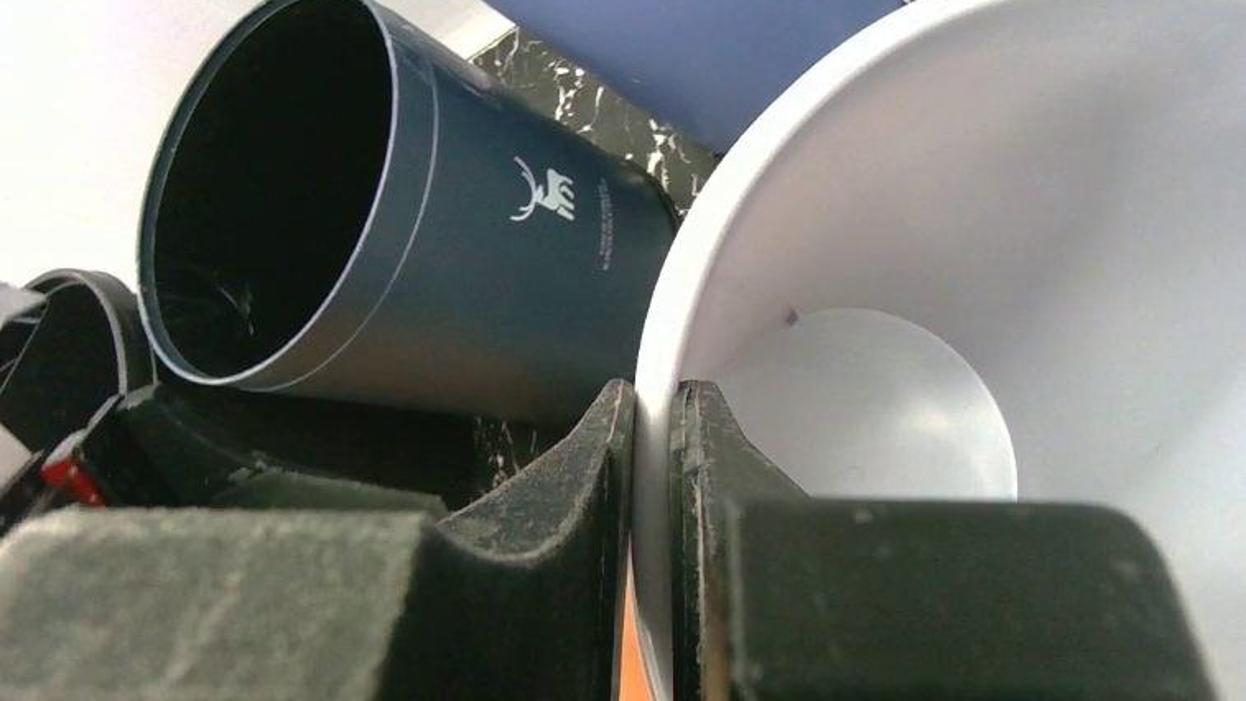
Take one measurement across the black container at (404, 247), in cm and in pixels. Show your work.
Actual size ≈ 19.0 cm
Edges: (354, 401), (456, 57)
Apparent size = √((456 − 354)² + (401 − 57)²) = 359 px
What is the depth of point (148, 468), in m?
0.248
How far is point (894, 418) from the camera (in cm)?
23.8
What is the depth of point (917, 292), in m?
0.235
